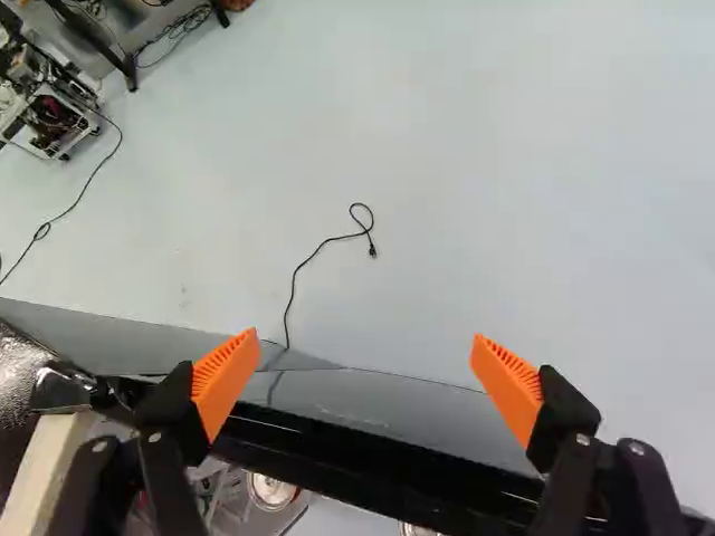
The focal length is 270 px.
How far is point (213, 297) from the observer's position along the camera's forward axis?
1.27 metres

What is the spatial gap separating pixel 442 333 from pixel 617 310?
1.809ft

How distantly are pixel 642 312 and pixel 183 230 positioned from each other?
2.00m

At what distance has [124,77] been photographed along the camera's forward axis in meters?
2.10

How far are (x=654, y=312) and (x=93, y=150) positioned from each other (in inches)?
130.80

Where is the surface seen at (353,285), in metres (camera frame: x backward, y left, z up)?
(-1.110, 0.064, -0.022)

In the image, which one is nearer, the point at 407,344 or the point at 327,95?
the point at 407,344

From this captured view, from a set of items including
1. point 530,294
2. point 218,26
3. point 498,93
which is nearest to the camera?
point 530,294

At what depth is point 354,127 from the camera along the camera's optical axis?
1.35m

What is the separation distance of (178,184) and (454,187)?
1551 mm

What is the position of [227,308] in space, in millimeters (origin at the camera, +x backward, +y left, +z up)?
(-1235, 654, -132)

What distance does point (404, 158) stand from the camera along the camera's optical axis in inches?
48.34

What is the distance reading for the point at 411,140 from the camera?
4.090 feet

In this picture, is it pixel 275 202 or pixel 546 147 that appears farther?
pixel 275 202

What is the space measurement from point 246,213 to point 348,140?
0.64 metres

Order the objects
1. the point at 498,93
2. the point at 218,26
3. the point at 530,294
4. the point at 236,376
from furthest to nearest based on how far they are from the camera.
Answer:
the point at 218,26 → the point at 498,93 → the point at 530,294 → the point at 236,376

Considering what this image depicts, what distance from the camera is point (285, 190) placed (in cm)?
134.7

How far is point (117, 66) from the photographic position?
202.5 cm

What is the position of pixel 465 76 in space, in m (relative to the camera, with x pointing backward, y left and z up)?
(-1.278, -0.462, 0.981)

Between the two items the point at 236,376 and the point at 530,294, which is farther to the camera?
the point at 530,294

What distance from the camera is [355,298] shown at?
109.0 centimetres

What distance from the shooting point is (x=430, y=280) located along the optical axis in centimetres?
103.6

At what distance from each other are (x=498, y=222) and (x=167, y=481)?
1.14 m
